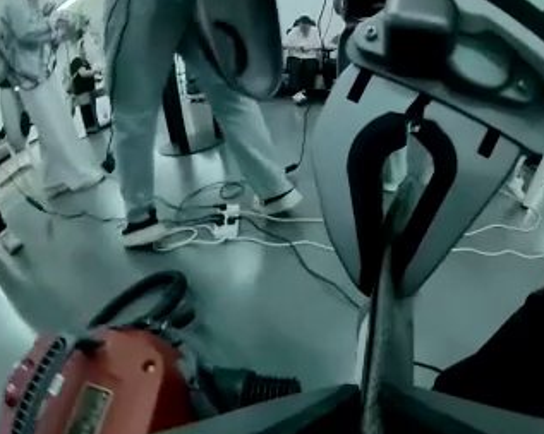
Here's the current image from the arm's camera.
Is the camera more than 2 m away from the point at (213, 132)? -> Yes.
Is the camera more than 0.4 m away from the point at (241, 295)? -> Yes.
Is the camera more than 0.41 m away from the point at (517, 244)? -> Yes.
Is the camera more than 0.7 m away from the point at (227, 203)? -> Yes.
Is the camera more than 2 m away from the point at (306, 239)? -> No.
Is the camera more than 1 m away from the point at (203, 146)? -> Yes.
